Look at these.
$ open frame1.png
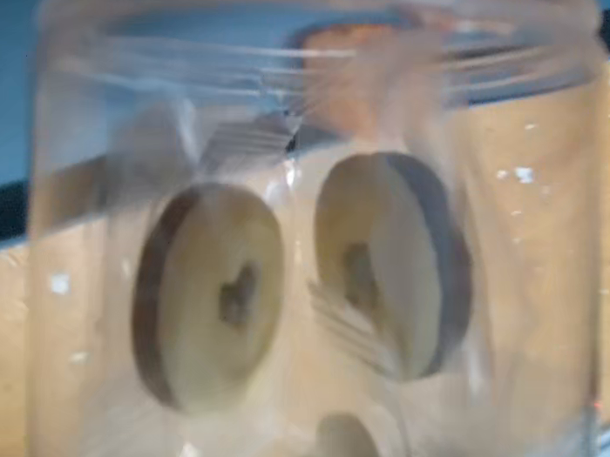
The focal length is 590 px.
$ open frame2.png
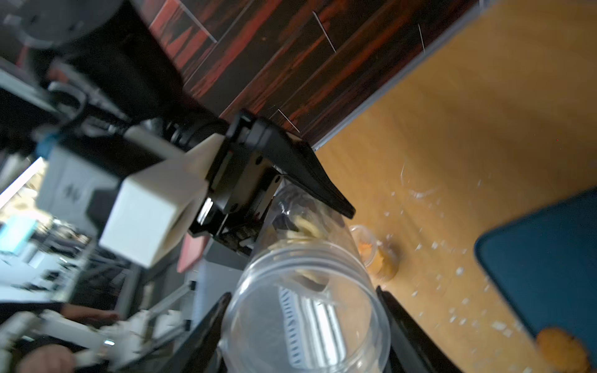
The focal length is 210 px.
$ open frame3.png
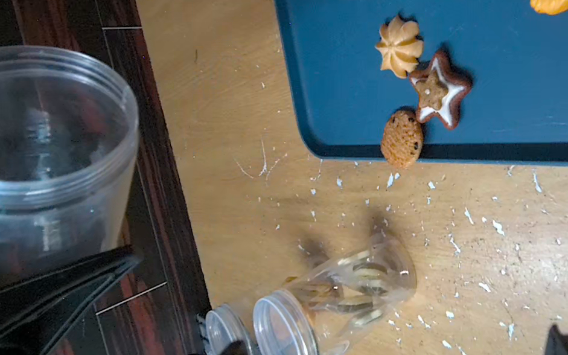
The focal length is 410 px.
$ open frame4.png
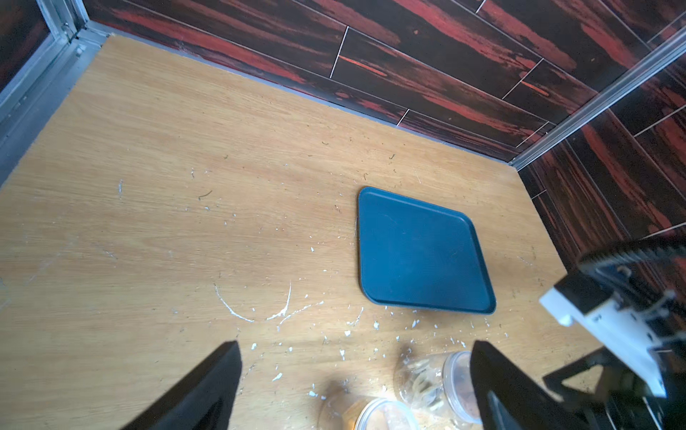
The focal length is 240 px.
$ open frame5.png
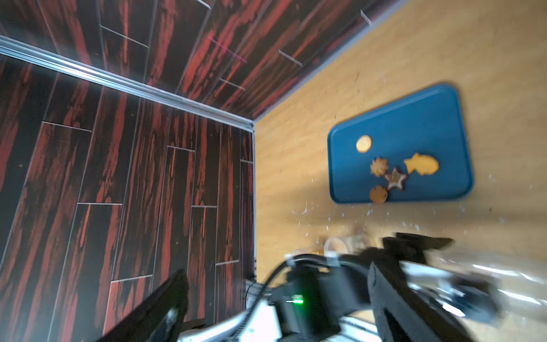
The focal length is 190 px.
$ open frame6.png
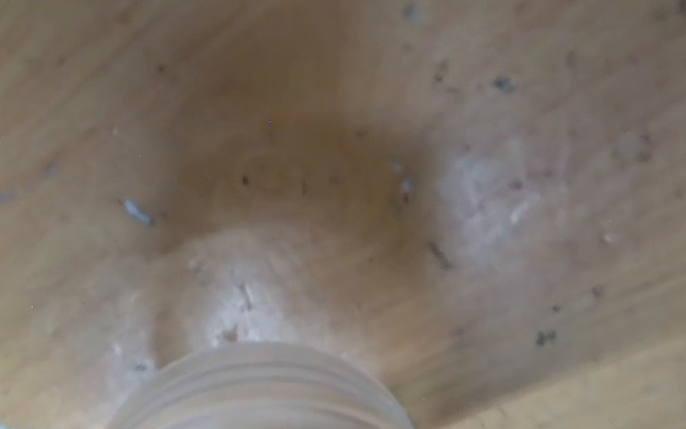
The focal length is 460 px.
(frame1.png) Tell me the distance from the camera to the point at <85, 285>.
~7.2 centimeters
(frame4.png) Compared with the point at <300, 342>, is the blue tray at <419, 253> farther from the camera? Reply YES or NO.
YES
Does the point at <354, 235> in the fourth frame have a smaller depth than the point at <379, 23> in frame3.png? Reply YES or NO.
NO
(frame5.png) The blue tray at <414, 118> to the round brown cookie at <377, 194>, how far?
~17.7 centimeters
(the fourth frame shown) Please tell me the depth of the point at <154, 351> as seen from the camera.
~25.9 centimeters
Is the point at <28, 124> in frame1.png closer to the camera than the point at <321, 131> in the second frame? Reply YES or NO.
YES
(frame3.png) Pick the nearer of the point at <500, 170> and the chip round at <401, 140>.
the point at <500, 170>
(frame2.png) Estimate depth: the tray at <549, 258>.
~28.0 centimeters
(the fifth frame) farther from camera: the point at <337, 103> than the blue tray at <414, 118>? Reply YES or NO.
YES
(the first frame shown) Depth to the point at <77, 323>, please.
~7.0 centimeters
